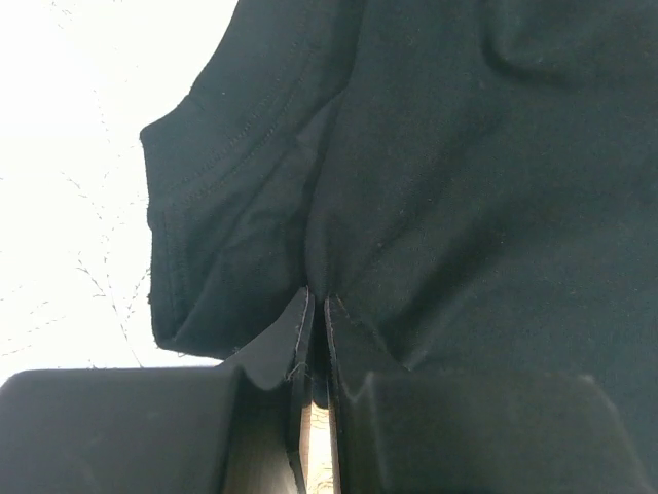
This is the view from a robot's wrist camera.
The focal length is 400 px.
Query: Distance from camera to the point at (297, 16): does it exceed 9.9in?
Result: No.
Query: I want to know how far the point at (98, 227) is from the camera. In inches, please.
Result: Around 6in.
Query: Depth reading at the point at (502, 182)? In inches, please.
Result: Around 6in.
Query: Taking depth into account, what's the distance between the point at (98, 227) and the point at (297, 16)? In inches, please.
Result: Around 4in.
Query: From where this photo was taken, how far away is the point at (601, 57)? In inches, please.
Result: Around 6in.
Query: Find the distance between the point at (503, 319) and the camera. In inches, please.
Result: Around 6in.
Query: Compute the depth of the point at (545, 313) in camera coordinates. In inches, please.
Result: Around 6in.
Query: What is the direct line distance between the point at (502, 182) and the point at (601, 57)? In inches, please.
Result: Around 2in.
